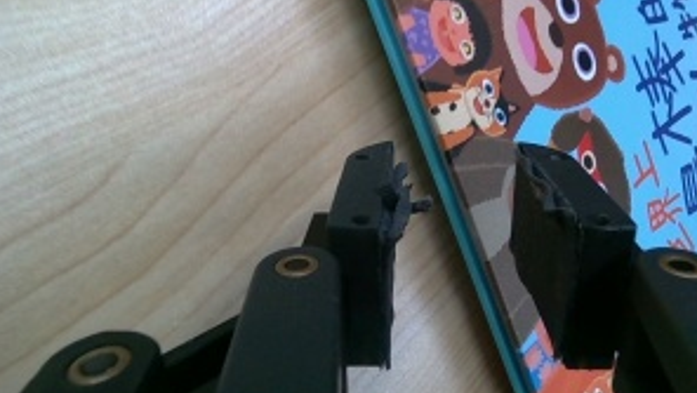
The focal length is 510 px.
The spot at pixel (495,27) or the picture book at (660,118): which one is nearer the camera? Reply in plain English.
The spot at pixel (495,27) and the picture book at (660,118) differ in depth, and the closer of them is the spot at pixel (495,27).
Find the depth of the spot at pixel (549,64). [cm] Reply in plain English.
The camera is separated from the spot at pixel (549,64) by 14.5cm.
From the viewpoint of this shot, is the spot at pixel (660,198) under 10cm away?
no
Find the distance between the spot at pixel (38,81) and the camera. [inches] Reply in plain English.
Measured from the camera, the spot at pixel (38,81) is 4.2in away.
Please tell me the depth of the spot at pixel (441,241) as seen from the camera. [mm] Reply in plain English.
The range from the camera to the spot at pixel (441,241) is 148mm.
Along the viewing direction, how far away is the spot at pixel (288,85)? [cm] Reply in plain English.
The distance from the camera to the spot at pixel (288,85) is 13.0cm.
